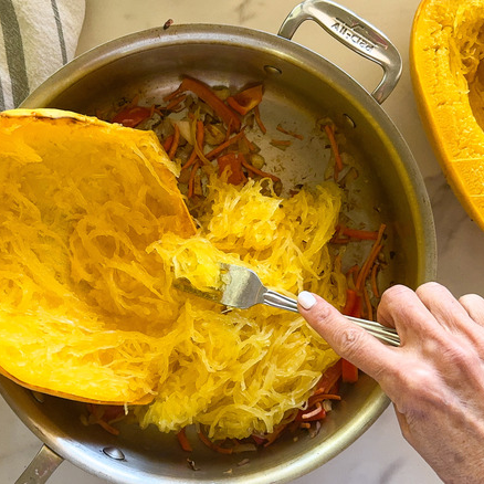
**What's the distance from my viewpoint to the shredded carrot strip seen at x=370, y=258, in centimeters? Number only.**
55.9

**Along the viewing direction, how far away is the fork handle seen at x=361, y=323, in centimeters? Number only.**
46.4

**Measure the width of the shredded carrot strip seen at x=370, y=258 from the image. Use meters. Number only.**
0.005

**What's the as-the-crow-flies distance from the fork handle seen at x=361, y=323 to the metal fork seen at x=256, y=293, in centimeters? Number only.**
6.7

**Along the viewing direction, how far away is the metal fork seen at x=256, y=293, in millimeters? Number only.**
501

